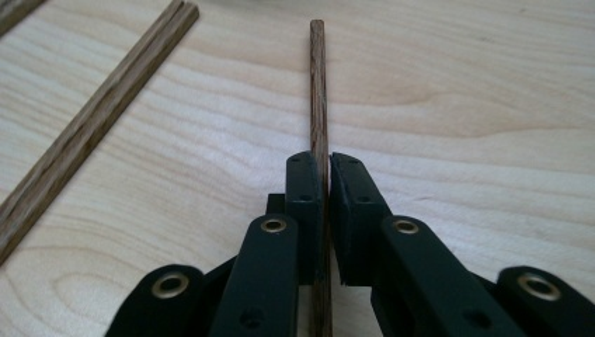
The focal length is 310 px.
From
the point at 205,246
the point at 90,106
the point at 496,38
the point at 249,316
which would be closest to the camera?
the point at 249,316

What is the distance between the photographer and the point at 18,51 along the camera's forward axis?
150 mm

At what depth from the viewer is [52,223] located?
0.366 feet

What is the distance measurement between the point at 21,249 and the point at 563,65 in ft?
0.799

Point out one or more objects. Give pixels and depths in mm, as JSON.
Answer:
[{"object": "stick", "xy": [317, 90], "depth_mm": 134}]

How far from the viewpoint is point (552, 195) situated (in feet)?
0.383

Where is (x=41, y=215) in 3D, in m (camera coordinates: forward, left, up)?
(0.113, 0.095, -0.018)

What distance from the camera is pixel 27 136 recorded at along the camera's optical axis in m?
0.128

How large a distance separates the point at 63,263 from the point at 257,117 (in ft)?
0.292

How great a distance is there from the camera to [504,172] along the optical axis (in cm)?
12.1

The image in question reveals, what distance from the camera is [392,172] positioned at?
0.398ft

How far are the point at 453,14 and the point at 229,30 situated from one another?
0.120 meters

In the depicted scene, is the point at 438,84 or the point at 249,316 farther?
the point at 438,84

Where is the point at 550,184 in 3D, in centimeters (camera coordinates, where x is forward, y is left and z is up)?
(11.9, -10.0, -0.6)

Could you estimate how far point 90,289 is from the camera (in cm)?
10.1

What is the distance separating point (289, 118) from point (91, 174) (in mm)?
83

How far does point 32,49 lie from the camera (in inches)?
5.91

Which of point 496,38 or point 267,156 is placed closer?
point 267,156
